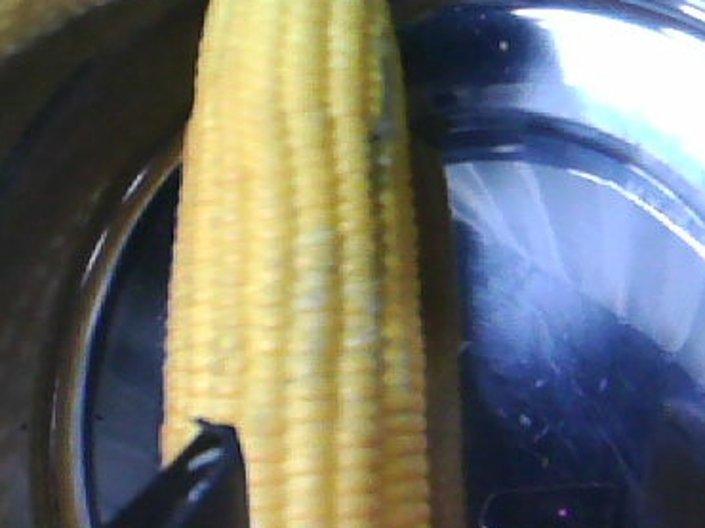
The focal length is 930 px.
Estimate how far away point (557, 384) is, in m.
0.21
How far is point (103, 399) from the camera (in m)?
0.21
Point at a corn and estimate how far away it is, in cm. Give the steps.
Position in the image: (294, 305)
Endpoints: (170, 327), (417, 314)
Apparent size = sqrt((417 - 170)^2 + (327 - 314)^2) = 247 px
True size ≈ 4.2 cm
Depth = focal length * true size / apparent size = 930 * 4.2 / 247 = 15.8 cm
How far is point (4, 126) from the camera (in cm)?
16.8
